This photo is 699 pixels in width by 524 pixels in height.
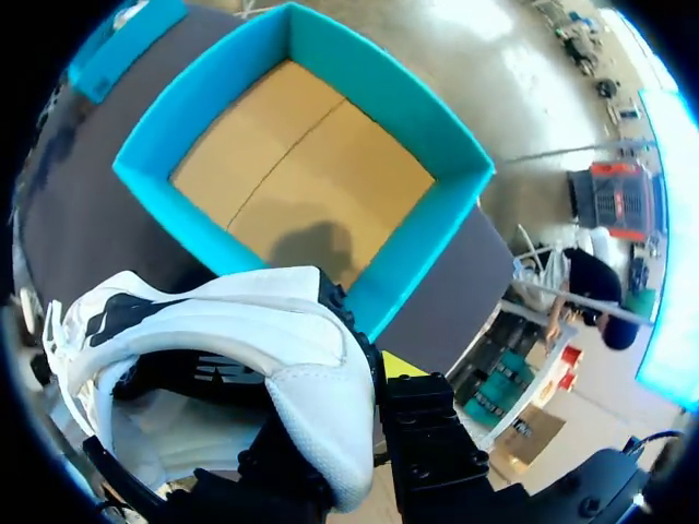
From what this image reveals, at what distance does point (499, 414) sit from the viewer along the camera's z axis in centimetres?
103.4

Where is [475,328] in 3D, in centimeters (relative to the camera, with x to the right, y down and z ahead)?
(25.3, 13.6, 47.1)

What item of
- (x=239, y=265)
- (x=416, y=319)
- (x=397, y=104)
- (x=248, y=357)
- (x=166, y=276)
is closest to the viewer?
(x=248, y=357)

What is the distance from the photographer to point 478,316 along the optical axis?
1.534 feet

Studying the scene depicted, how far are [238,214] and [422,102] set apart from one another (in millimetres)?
292

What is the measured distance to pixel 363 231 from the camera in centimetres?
35.3

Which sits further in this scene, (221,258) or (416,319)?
(416,319)

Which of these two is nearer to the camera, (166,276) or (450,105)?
(166,276)

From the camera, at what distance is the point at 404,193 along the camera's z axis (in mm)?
360

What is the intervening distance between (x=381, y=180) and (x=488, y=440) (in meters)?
1.248

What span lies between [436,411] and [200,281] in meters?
0.363

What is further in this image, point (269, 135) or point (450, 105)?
point (450, 105)

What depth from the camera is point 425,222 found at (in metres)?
0.302

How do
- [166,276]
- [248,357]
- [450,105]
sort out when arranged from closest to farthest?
[248,357]
[166,276]
[450,105]

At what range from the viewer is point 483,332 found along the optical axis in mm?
1345

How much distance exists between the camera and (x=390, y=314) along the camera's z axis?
23.8 cm

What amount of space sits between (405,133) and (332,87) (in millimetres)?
147

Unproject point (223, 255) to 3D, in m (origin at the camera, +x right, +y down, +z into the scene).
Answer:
(-0.149, -0.013, 0.209)

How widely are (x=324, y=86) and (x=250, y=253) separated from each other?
0.293m

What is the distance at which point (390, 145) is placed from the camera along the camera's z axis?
1.104 feet

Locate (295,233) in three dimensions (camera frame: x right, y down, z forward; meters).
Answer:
(-0.102, -0.052, 0.324)

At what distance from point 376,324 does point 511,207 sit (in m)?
1.716

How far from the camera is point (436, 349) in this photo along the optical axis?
0.446 meters
